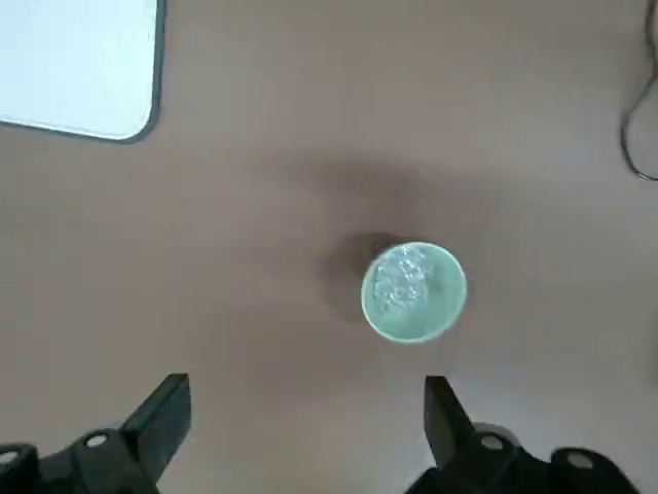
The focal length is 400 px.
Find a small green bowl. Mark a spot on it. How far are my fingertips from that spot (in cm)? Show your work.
Where the fingertips would meet: at (309, 382), depth ≈ 15.6 cm
Small green bowl: at (437, 314), depth ≈ 49.0 cm
Ahead = object depth − fingertip depth = 49.0 − 15.6 = 33.4 cm
Right of the fingertips ≈ 13.9 cm
Down from the fingertips ≈ 2.5 cm
Distance = √(ahead² + right² + down²) = √(33.4² + 13.9² + 2.5²) = 36.3 cm
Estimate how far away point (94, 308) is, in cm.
46.6
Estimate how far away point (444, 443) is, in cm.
11.3
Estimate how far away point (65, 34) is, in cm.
38.5
